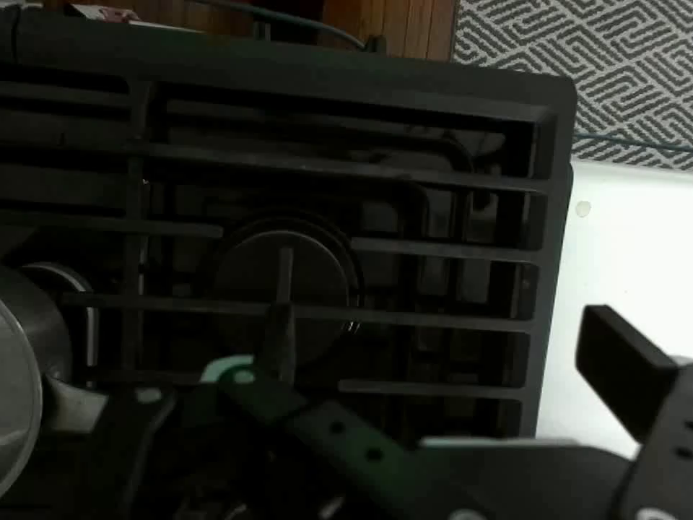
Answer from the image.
* **viewer distance to the white counter at pixel 637,245:** 41.4 cm
* **the spot at 300,162 camera range:** 35.4 cm
* **farther of the spot at 583,327 and the spot at 555,55:** The spot at 555,55
